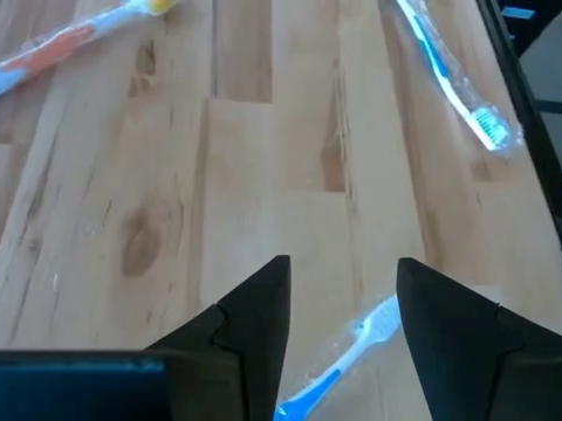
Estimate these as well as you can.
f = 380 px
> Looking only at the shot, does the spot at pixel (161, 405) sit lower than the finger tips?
Yes.
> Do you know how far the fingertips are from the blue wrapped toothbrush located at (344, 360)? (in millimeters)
77 millimeters from the fingertips.
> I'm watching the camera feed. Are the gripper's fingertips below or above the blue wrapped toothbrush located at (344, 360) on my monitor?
The gripper's fingertips appear above the blue wrapped toothbrush located at (344, 360) in the frame.
